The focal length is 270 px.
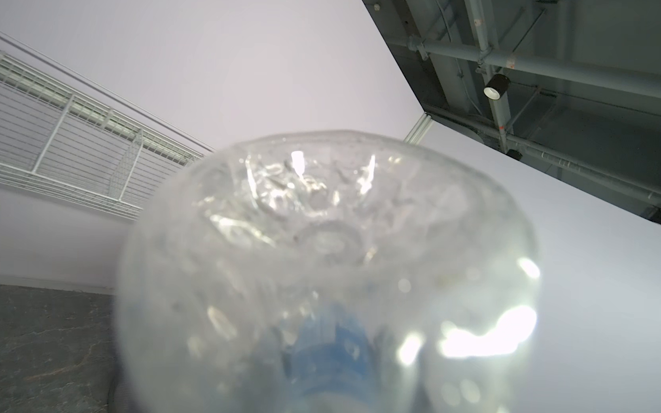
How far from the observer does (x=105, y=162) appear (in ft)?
1.78

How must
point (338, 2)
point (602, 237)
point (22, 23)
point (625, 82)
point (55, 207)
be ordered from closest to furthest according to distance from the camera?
point (22, 23), point (55, 207), point (338, 2), point (602, 237), point (625, 82)

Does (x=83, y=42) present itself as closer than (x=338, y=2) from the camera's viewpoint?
Yes

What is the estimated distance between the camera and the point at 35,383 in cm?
44.9

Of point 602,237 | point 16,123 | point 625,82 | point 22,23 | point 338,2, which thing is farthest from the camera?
point 625,82

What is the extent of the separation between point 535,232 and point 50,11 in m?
1.13

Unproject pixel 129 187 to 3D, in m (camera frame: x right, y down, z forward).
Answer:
(-0.459, -0.041, 0.592)

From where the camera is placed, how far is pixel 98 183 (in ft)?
1.82

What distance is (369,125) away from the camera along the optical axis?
0.92 meters

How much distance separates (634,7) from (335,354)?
3.25 meters

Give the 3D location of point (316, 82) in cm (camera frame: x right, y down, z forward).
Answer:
(-3.9, -32.4, 72.1)

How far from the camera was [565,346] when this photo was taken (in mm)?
669

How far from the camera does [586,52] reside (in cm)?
245.9

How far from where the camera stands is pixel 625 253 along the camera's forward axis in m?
0.67

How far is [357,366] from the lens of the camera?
23.6 cm

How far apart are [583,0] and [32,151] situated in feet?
11.35

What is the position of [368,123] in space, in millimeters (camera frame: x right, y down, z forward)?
(129, -269, 915)

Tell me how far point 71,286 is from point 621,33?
3.64m

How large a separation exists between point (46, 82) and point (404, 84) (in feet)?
3.00

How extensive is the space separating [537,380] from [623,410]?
5.54 inches

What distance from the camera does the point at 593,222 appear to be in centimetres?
71.5

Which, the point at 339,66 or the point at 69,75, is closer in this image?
the point at 69,75

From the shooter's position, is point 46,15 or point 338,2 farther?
point 338,2
